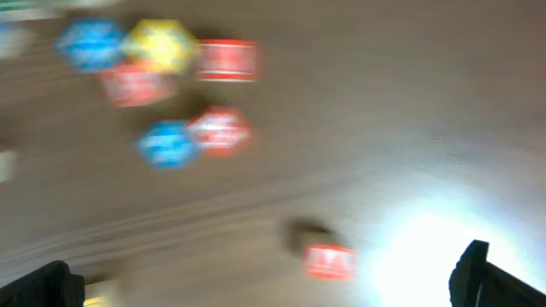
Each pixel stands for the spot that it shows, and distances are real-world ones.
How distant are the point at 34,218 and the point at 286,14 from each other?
0.953 ft

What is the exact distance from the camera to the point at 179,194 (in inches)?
12.60

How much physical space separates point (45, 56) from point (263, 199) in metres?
0.23

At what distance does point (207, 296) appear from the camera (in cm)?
33.7

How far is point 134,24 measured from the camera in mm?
295

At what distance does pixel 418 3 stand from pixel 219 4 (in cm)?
17.2

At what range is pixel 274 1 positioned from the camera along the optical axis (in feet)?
1.00

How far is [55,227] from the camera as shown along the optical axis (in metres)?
0.31

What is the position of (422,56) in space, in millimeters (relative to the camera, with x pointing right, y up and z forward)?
(132, 86, 324)

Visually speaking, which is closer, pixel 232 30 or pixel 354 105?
pixel 232 30

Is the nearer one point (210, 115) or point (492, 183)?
point (210, 115)

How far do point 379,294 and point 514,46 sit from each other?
0.26m

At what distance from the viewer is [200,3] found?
0.30 meters

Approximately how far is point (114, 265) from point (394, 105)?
0.30 metres

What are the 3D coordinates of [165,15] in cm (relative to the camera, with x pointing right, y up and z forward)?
(-9.1, 11.7, 29.6)

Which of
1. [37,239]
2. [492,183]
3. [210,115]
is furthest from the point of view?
[492,183]

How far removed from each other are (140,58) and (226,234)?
6.76 inches

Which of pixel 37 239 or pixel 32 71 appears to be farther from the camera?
pixel 37 239

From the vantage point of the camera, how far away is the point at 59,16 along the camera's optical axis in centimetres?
28.7

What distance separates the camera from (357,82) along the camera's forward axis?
0.32 meters

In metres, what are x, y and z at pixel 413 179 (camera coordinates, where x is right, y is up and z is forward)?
(0.130, -0.024, 0.341)

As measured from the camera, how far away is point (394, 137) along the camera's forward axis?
33.3 cm

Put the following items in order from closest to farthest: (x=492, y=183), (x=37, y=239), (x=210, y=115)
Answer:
(x=210, y=115) → (x=37, y=239) → (x=492, y=183)
